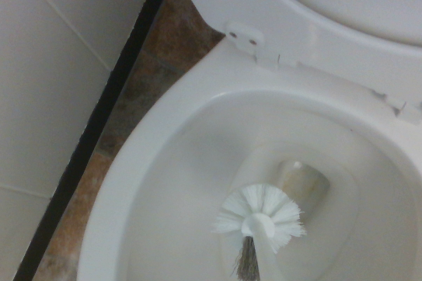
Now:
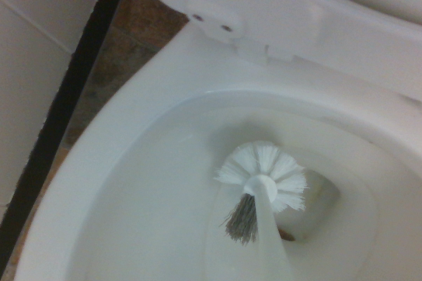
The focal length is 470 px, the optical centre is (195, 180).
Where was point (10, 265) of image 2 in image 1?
[46, 254]
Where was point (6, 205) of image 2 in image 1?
[50, 198]
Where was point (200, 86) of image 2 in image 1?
[228, 87]
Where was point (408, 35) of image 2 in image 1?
[373, 44]
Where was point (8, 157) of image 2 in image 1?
[54, 156]
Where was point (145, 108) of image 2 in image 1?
[186, 102]
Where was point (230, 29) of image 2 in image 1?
[255, 43]
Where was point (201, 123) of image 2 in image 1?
[226, 118]
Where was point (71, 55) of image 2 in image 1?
[108, 73]
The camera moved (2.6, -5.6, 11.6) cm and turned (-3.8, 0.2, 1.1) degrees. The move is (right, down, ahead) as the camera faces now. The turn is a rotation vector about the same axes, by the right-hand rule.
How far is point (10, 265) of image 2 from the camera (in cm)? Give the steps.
Same point in image 1: (46, 254)
Lens distortion: small
With the camera's turn undone = (46, 254) rotated by (3.8, -0.2, -1.1) degrees = (47, 225)
Parallax in y = 225 − 265 = -40 px
Pixels from centre = 225 − 180 = 45 px
Depth = (focal length × move down − pixels from centre × move ahead) / parallax = (470 × (-5.6) − 45 × 11.6) / (-40) = (-2632 − 522) / (-40) = -3154 / (-40) = 78.8 cm
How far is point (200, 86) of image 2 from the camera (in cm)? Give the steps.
Same point in image 1: (228, 87)
Lens distortion: small
With the camera's turn undone = (228, 87) rotated by (3.8, -0.2, -1.1) degrees = (225, 54)
Parallax in y = 54 − 86 = -32 px
Pixels from centre = 54 − 180 = -126 px
Depth = (focal length × move down − pixels from centre × move ahead) / parallax = (470 × (-5.6) − (-126) × 11.6) / (-32) = (-2632 − (-1461.6)) / (-32) = -1170.4 / (-32) = 36.6 cm
